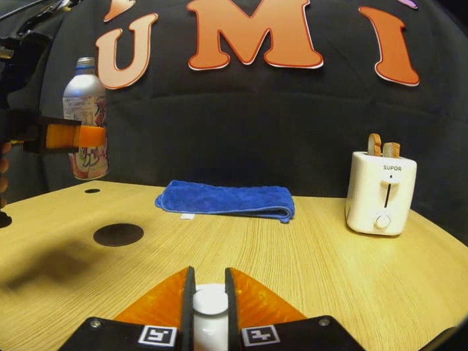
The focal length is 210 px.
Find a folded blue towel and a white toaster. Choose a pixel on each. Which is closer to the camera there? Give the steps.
Folded blue towel: at (226, 199), depth ≈ 50.6 cm
White toaster: at (381, 193), depth ≈ 27.3 cm
Comparison: 27.3 < 50.6
Closer: white toaster
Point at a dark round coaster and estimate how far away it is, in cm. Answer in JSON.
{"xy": [118, 234], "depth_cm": 37.0}
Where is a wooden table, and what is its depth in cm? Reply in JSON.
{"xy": [312, 267], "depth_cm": 25.4}
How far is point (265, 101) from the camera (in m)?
0.485
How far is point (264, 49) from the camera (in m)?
0.432
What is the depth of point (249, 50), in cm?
44.4
